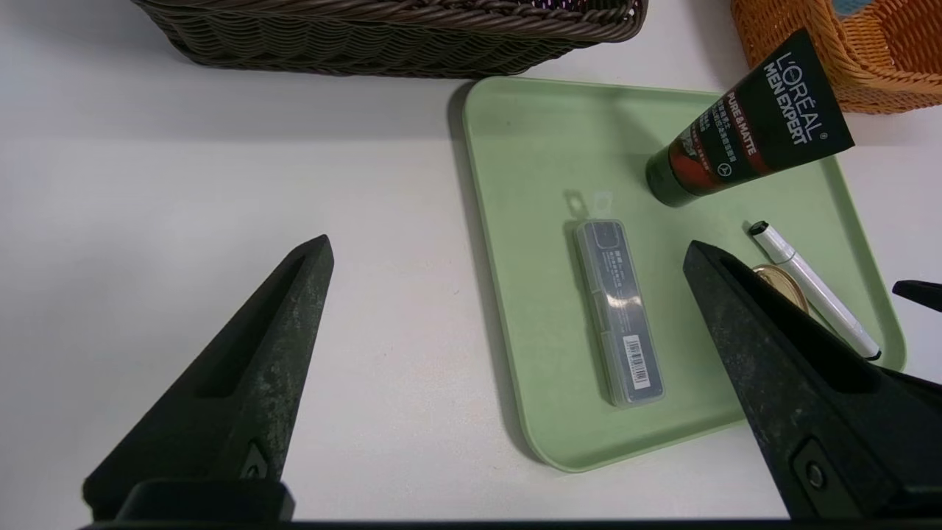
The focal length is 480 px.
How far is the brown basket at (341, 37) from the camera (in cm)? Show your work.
Real size ≈ 25.6 cm
Opposite edges: (168, 39), (628, 39)
Size in pixels = 628 - 168 = 460 px
Depth = focal length × real size / size in pixels = 480 × 25.6 / 460 = 26.7 cm
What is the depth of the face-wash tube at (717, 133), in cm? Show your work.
Real size ≈ 12.4 cm
Opposite edges: (647, 162), (829, 87)
Size in pixels = √((829 - 647)² + (162 - 87)²) = 197 px
Depth = focal length × real size / size in pixels = 480 × 12.4 / 197 = 30.2 cm
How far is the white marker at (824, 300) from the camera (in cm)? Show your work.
Real size ≈ 15.4 cm
Opposite edges: (755, 223), (876, 358)
Size in pixels = √((876 - 755)² + (358 - 223)²) = 181 px
Depth = focal length × real size / size in pixels = 480 × 15.4 / 181 = 40.8 cm
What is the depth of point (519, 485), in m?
0.276
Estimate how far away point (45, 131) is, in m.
0.242
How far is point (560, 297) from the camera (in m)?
0.318
